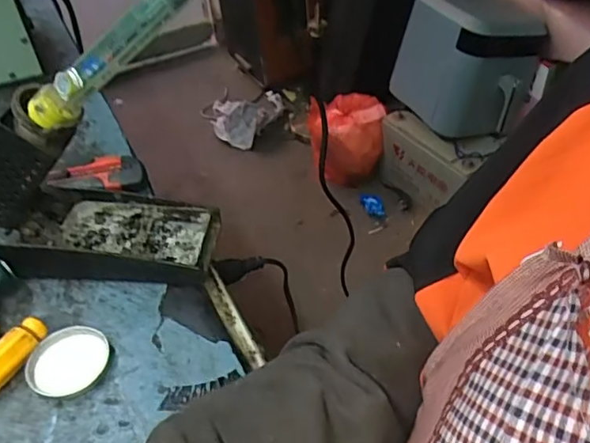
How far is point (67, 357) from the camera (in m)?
0.382
